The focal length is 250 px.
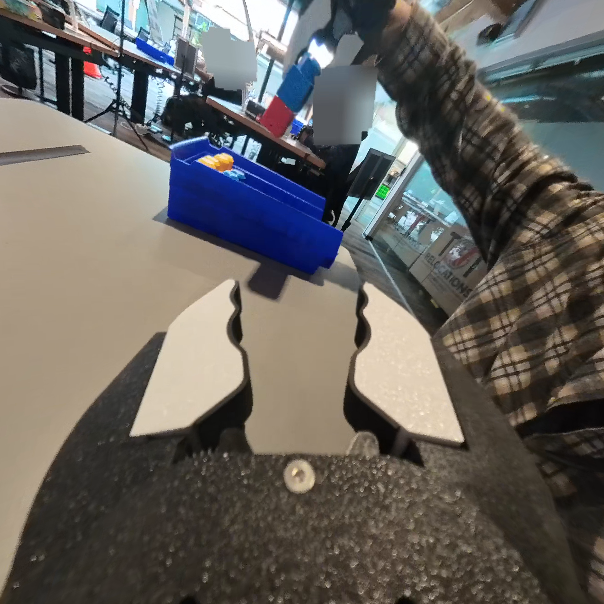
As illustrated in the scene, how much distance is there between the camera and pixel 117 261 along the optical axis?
0.924 feet

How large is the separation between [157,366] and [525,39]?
4.278m

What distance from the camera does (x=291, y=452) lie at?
207mm

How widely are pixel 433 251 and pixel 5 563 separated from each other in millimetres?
3505

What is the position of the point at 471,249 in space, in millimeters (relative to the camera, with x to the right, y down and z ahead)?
(1734, -539, 2594)

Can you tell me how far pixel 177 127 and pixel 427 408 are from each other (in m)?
4.555

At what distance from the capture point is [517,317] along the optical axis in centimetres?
34.4

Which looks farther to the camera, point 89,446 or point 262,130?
point 262,130

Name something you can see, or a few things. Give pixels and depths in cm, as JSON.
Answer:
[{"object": "red block", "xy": [277, 117], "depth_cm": 35.0}]

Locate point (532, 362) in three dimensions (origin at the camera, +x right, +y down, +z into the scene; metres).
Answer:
(0.277, 0.073, 0.305)

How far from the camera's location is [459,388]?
7.2cm

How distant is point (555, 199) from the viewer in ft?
1.165

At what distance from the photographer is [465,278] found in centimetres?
254.4

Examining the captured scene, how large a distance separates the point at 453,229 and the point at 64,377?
342.3cm

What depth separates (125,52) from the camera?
7.202 feet

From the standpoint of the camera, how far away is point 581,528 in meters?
0.226

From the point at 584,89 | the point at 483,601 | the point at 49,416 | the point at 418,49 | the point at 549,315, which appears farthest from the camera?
the point at 584,89

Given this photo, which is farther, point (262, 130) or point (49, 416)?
point (262, 130)
